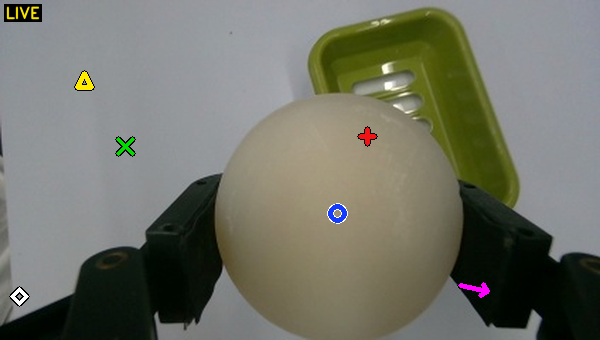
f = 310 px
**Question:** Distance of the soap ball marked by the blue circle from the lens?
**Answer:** ~7.1 cm

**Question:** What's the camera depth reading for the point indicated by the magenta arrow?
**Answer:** ~7.2 cm

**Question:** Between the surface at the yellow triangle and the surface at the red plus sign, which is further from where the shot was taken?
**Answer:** the surface at the yellow triangle

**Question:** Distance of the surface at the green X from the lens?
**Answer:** ~21.0 cm

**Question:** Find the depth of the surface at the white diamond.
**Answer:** ~19.6 cm

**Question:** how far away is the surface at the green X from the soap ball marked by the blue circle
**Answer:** ~19.0 cm

